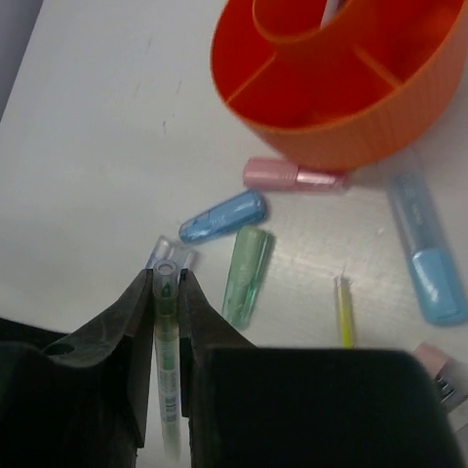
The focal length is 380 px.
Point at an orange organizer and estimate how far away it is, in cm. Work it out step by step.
Location: (341, 93)
Endpoints: (215, 85), (457, 85)
Apparent size = 457 - 215 = 242 px
Actual size ~ 14.5 cm
Depth = focal length * actual size / apparent size = 380 * 14.5 / 242 = 22.8 cm
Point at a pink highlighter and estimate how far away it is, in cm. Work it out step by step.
Location: (269, 175)
Endpoints: (244, 172), (345, 179)
Apparent size = sqrt((345 - 244)**2 + (179 - 172)**2) = 101 px
Actual size ~ 8.1 cm
Depth = focal length * actual size / apparent size = 380 * 8.1 / 101 = 30.5 cm
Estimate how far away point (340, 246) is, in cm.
28.1
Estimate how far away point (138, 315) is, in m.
0.099
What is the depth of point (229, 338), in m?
0.083
